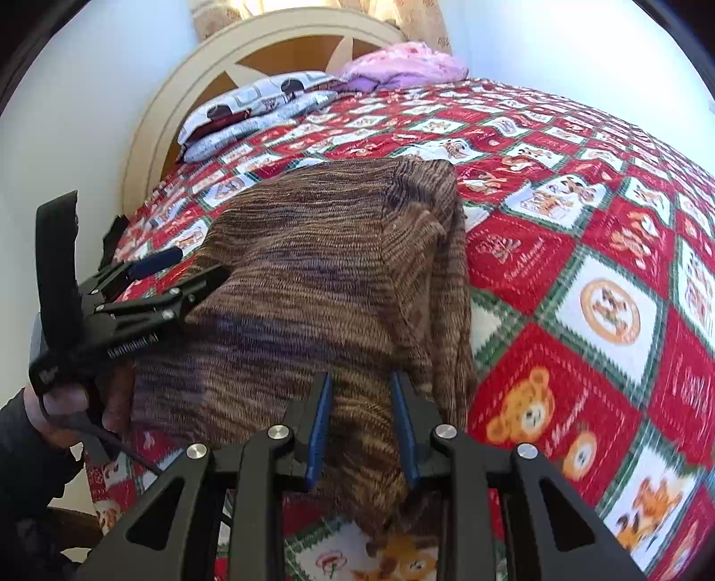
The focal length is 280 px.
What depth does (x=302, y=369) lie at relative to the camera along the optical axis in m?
0.13

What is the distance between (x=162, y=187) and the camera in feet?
2.18

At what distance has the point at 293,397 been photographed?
12.6 centimetres

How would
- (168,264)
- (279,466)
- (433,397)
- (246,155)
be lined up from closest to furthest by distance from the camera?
(279,466) → (433,397) → (168,264) → (246,155)

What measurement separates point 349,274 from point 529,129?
0.50 m

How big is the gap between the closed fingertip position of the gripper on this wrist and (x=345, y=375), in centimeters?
1.4

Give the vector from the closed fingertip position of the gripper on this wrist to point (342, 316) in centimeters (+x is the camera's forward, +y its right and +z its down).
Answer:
(0.5, -1.0, -3.2)

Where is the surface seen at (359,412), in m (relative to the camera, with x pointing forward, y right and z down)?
(0.108, 0.000, 0.043)

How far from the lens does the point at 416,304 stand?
0.13 metres

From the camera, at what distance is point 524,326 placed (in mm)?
135

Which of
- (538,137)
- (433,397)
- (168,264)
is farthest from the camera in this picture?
(538,137)

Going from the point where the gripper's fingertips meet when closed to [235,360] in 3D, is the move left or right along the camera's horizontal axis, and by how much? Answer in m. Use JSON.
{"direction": "left", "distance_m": 0.071}

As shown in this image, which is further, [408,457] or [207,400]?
[207,400]

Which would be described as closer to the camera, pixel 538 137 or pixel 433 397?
pixel 433 397

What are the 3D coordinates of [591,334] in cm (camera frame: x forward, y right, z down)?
(11.8, 13.5, 1.5)

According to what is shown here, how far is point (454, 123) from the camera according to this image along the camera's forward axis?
0.40 m

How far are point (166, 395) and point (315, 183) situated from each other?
194 millimetres

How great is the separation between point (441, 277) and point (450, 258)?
0.049ft

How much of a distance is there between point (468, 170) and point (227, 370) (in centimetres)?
30.9

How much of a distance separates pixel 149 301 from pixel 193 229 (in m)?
0.21

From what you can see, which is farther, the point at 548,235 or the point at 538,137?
the point at 538,137

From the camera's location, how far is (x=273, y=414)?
0.12 metres

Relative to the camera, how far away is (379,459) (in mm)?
95

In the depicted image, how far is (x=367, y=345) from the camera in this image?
0.12 m

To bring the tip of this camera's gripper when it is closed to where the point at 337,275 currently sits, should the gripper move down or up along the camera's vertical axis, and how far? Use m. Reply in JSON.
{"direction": "up", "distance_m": 0.054}

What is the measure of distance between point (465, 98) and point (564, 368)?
79.2 centimetres

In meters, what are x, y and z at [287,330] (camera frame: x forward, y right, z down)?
(0.137, -0.037, 0.012)
